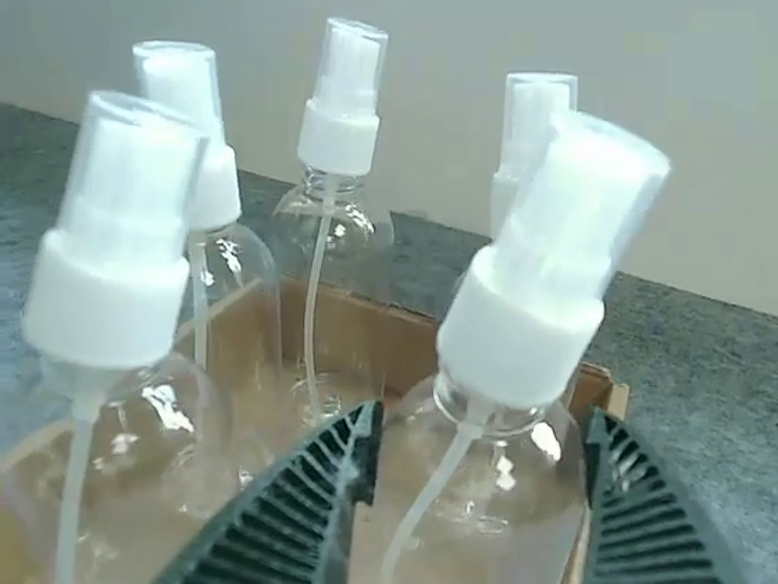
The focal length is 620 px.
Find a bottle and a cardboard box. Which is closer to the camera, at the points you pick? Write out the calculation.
Bottle: pixel (331, 249), depth: about 20.4 cm
Cardboard box: pixel (403, 334), depth: about 25.4 cm
Depths: 20.4 < 25.4
Closer: bottle
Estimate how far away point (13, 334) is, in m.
0.269
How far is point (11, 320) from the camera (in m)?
0.277
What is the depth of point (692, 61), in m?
0.321
